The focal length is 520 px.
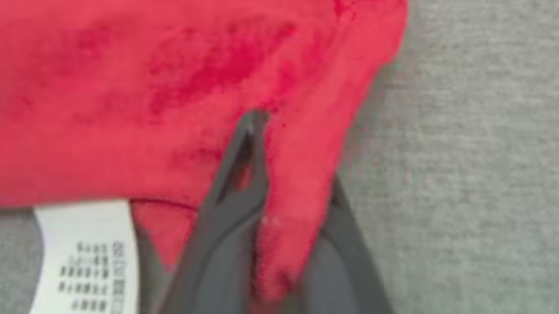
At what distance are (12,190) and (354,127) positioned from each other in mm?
72

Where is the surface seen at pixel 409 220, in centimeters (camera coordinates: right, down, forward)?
(2.4, 1.1, 9.6)

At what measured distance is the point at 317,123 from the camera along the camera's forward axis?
0.308 ft

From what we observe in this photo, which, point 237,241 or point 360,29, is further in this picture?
point 360,29

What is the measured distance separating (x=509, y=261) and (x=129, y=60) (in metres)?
0.08

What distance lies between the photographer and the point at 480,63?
0.11m

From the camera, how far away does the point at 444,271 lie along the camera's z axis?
3.61 inches

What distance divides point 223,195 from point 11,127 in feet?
0.18

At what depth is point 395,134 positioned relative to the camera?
0.338 ft

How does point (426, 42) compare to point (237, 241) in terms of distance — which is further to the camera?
point (426, 42)

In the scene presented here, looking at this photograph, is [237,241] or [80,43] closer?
[237,241]

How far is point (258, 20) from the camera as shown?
0.11 metres

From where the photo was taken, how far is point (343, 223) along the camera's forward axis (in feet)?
0.24

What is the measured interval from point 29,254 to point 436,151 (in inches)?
3.28

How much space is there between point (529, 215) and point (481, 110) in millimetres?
22

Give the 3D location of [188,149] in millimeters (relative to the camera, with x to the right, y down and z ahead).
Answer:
(-18, -2, 103)

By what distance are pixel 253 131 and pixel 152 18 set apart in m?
0.04

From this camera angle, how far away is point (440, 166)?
99mm

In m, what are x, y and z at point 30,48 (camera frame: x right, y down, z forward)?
(-0.052, -0.023, 0.107)

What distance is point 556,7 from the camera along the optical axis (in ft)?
0.36

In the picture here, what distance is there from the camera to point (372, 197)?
0.323 feet
